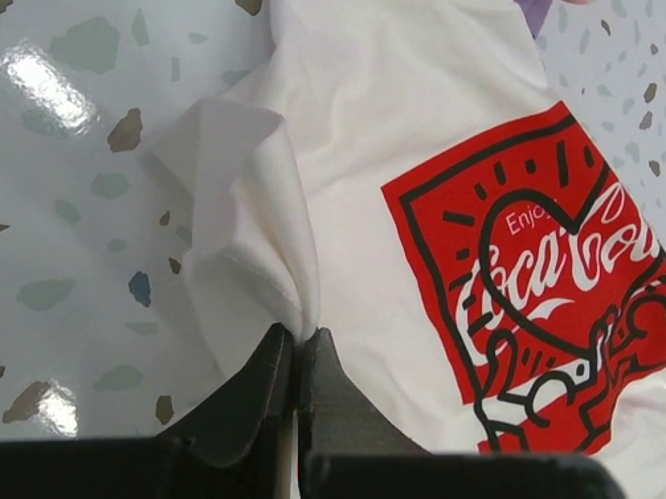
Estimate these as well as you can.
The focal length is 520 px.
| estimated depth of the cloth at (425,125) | 28.5 cm |
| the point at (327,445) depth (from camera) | 3.3 cm |
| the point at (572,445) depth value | 37.1 cm |
